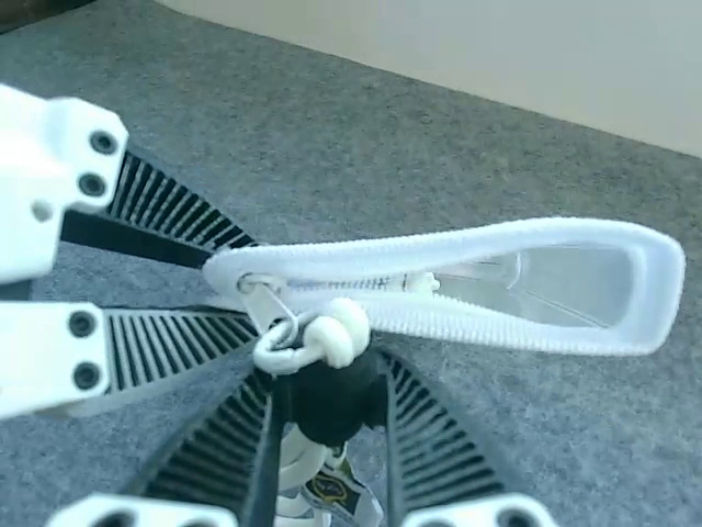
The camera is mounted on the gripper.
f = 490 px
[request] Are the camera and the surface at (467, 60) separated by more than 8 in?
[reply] Yes
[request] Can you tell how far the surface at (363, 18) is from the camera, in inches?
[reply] About 21.2 in
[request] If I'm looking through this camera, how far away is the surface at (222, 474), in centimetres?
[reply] About 8.4 cm
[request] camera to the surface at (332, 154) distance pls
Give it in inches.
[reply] About 16.7 in
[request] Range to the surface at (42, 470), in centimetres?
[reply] About 23.8 cm
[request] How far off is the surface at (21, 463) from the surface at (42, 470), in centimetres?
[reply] About 1.2 cm
